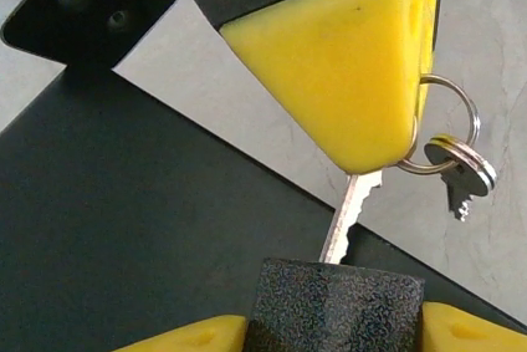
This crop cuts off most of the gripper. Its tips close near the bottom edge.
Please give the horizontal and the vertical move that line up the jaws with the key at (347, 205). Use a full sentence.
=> In the plane normal to the approach direction, the tool must move to align with the key at (347, 205) by 0.4 cm right and 1.9 cm up.
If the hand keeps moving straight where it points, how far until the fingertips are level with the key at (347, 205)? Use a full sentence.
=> Along the tool axis, the key at (347, 205) sits beyond the tool tip by 1.6 cm.
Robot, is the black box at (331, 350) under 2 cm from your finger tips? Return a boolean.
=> true
